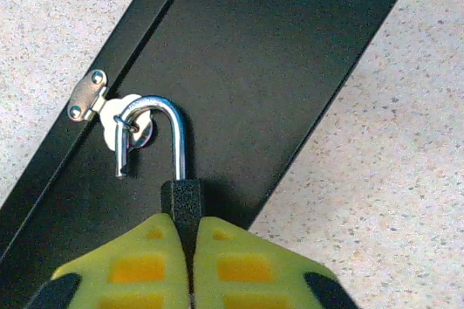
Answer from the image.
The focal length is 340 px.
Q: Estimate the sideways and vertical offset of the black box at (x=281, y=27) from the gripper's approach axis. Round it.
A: 0.03m right and 0.05m up
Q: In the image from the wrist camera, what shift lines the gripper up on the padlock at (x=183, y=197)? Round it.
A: 0.00m left and 0.01m up
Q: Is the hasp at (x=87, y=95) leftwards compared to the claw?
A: yes
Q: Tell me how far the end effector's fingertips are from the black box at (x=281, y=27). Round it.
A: 0.07m
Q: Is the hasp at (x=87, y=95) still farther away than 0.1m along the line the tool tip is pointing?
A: no
